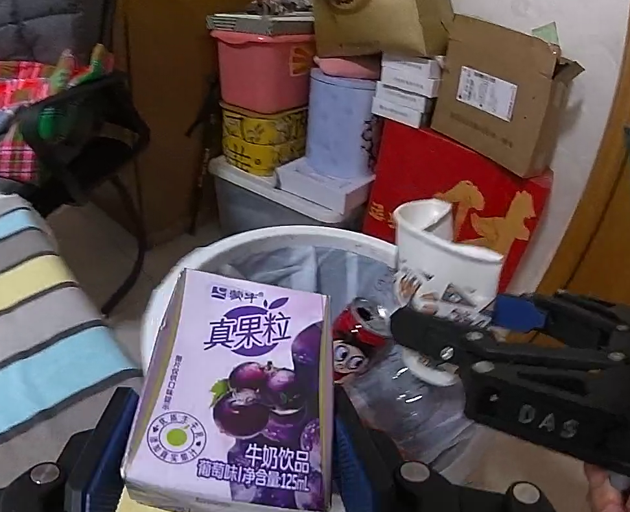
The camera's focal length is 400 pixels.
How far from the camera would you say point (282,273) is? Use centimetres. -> 33.6 cm
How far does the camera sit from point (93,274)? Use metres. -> 0.946 m
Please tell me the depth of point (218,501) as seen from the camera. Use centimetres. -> 7.3 cm
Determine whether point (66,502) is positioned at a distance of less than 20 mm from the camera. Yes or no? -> no
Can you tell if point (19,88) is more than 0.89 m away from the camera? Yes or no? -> no
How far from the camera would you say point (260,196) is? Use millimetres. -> 981 mm
